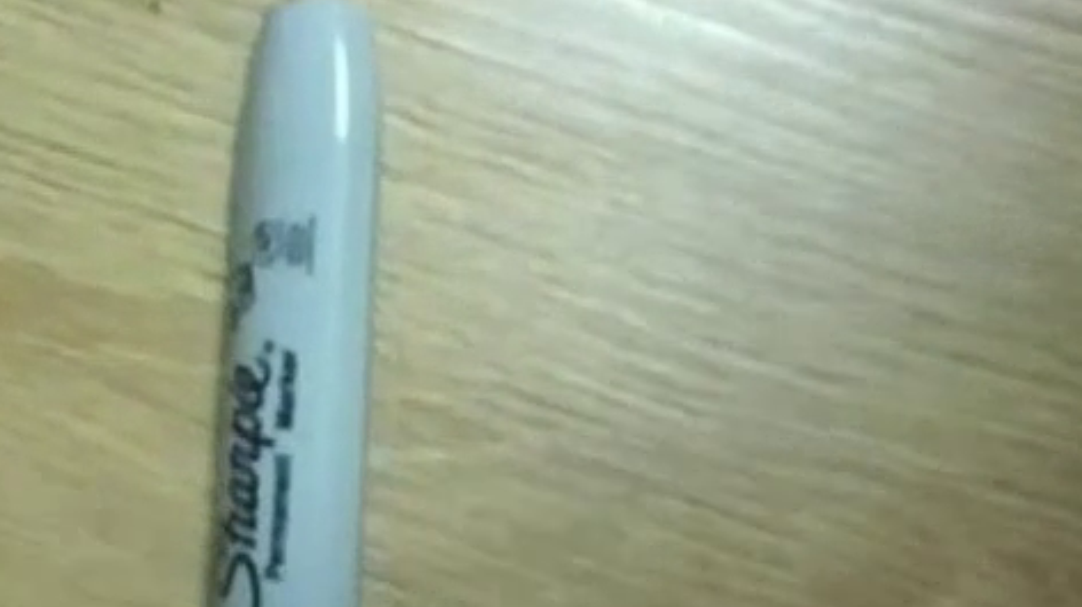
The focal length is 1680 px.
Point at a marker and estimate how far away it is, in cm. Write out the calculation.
Pixel: (296, 301)
Edges: (216, 418), (364, 431)
Apparent size = √((364 - 216)² + (431 - 418)²) = 149 px
Real size ≈ 1.8 cm
Distance from the camera = focal length × real size / apparent size = 1680 × 1.8 / 149 = 20.3 cm
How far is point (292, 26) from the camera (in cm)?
20.3
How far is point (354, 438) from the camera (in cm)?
20.7
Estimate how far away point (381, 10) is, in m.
0.206
